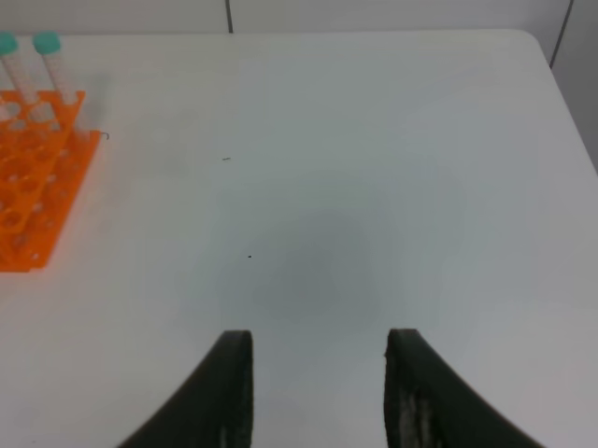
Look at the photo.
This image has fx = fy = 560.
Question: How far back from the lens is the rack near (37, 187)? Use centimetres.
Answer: 45 cm

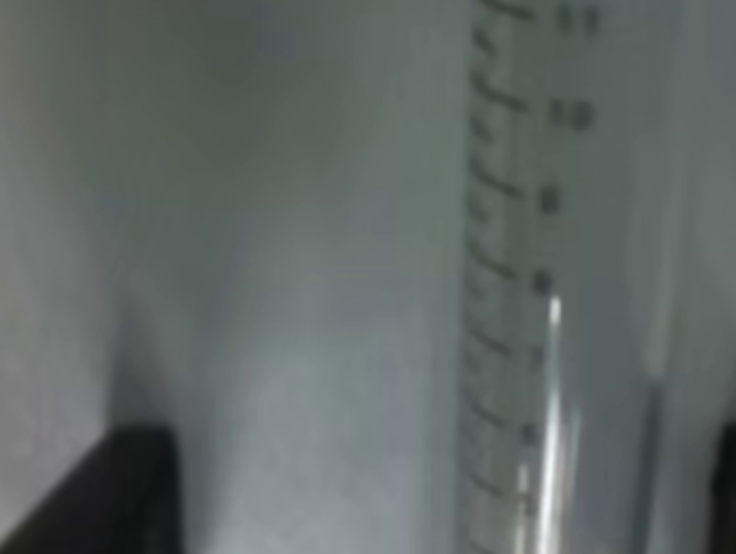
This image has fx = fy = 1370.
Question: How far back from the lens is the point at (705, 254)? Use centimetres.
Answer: 11 cm

